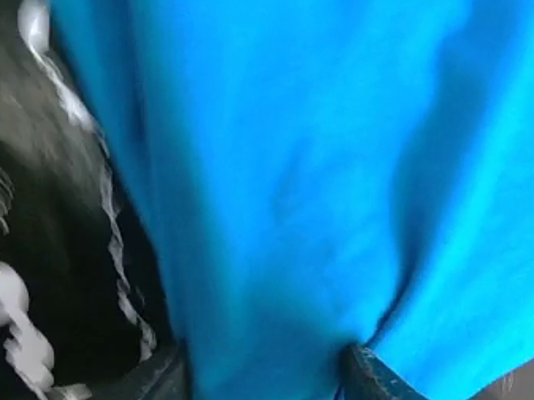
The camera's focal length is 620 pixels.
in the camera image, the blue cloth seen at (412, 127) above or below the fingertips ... Above
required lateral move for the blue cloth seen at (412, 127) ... Right
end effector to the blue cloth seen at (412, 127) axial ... 4 centimeters
